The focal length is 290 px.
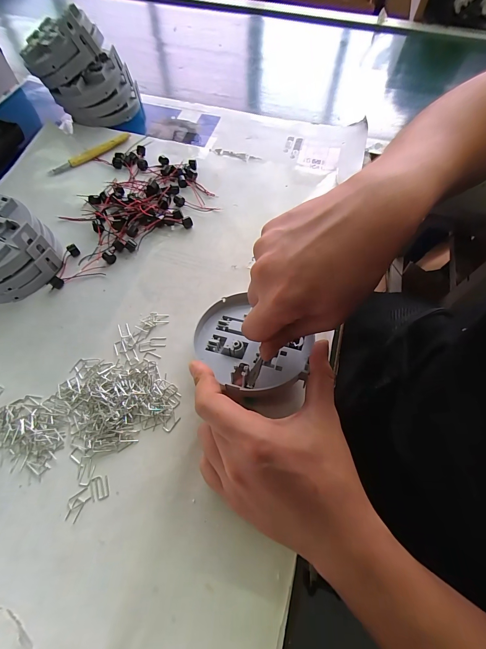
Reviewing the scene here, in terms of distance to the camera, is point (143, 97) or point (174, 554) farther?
point (143, 97)

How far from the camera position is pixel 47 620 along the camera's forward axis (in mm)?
190

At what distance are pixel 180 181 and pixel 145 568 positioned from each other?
1.290ft

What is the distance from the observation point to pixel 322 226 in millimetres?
180

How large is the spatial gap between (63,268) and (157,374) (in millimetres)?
165

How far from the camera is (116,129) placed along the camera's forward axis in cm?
43.1

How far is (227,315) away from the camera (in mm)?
282

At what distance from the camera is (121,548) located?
0.208m

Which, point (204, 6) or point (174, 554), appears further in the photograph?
point (204, 6)

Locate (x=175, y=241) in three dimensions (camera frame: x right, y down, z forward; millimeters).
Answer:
(-79, -96, 337)

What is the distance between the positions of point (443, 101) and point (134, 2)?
84.5 cm

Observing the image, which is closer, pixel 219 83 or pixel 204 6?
pixel 219 83

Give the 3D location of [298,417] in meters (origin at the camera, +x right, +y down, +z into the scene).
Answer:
(0.039, 0.064, 0.201)

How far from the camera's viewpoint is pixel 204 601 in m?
0.194

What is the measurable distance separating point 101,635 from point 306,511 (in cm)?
15.7

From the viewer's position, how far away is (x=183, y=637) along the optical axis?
0.614ft

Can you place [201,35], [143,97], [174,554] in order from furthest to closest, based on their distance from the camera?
1. [201,35]
2. [143,97]
3. [174,554]

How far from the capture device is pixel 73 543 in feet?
0.684

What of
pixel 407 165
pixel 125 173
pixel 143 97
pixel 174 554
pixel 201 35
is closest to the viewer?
pixel 407 165

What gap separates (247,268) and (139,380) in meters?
0.163

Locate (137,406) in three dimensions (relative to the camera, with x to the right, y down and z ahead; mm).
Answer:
(-91, 71, 250)

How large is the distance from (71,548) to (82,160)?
1.418 feet

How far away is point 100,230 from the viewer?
0.336 m
